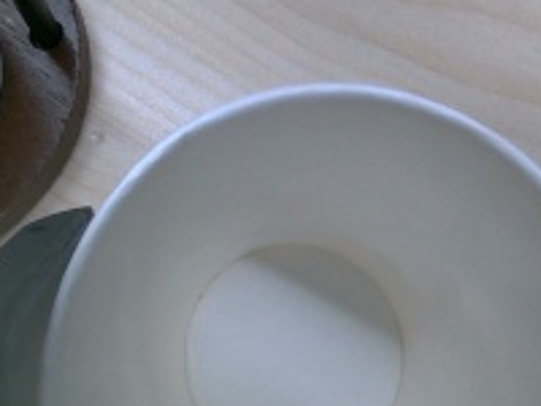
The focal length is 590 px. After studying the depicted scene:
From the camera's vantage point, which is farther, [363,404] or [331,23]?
[331,23]

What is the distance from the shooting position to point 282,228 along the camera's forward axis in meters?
0.121

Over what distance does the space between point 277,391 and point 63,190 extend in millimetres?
74

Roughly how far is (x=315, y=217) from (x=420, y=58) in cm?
7.3

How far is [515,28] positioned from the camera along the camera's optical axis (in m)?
0.166

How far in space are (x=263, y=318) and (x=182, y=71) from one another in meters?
0.070

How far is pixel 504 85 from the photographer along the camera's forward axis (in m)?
0.162

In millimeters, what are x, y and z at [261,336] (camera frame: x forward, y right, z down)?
(131, -2, 30)

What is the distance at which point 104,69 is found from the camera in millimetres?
158

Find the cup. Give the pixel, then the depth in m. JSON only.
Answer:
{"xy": [298, 355], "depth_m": 0.131}

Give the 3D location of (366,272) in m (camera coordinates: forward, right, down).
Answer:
(0.131, 0.021, 0.015)

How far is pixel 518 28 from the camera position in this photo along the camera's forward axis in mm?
166

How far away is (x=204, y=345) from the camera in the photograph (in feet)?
0.426

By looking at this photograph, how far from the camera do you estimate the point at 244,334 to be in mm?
131

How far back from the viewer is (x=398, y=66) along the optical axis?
0.162 m

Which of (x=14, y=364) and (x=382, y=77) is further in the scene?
(x=382, y=77)

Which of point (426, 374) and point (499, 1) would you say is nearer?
point (426, 374)

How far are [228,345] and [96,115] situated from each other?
71 millimetres
